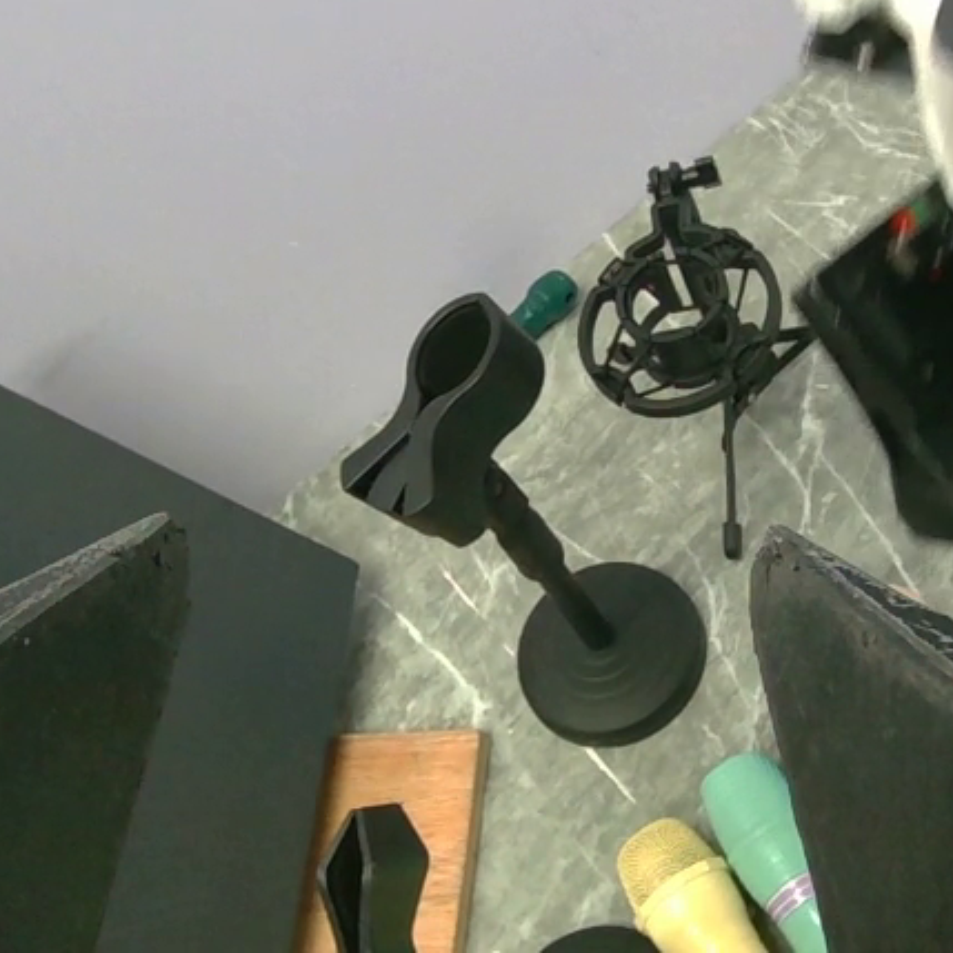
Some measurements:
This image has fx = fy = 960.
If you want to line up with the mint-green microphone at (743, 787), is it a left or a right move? Right.
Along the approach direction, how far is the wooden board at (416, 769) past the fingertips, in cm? 11.0 cm.
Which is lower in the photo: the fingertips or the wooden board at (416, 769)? The wooden board at (416, 769).
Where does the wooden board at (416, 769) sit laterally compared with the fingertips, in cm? Left: 4.7 cm.
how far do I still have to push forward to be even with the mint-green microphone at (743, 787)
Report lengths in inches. 2.7 in.
